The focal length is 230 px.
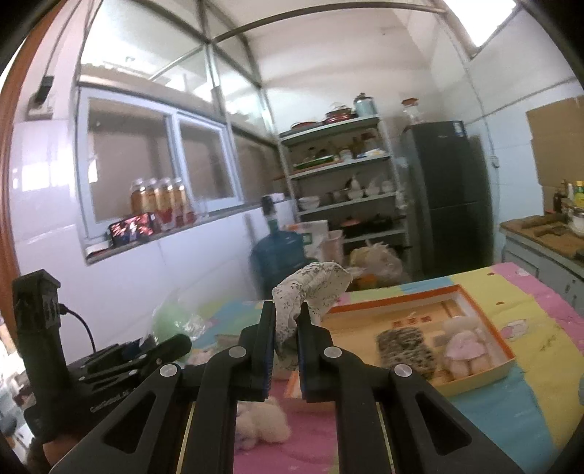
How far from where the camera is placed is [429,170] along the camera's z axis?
1497mm

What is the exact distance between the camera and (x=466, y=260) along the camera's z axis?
1.579 metres

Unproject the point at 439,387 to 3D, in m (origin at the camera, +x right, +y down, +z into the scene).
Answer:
(0.167, 0.151, 0.170)

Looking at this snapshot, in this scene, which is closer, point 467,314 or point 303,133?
point 467,314

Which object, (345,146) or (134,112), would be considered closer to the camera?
(134,112)

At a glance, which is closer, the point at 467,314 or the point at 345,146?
the point at 467,314

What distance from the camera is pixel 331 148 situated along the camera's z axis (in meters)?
2.145

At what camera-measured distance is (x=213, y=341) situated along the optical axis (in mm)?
464

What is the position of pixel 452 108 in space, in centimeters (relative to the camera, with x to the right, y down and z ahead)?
(172.0, -146.9, 150.7)

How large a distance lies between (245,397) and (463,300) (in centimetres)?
42.8

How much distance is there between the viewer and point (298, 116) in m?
2.173

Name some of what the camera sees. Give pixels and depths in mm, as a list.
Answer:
- pink plush [464, 350]: 192 mm
- box [397, 301]: 387 mm

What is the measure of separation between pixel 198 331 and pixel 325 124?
213.9 cm

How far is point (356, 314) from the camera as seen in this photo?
41.5 cm

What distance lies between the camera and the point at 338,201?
2.071m

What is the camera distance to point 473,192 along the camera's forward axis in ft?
4.651

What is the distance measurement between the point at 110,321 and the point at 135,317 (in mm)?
83

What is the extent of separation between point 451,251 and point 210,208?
6.292 feet
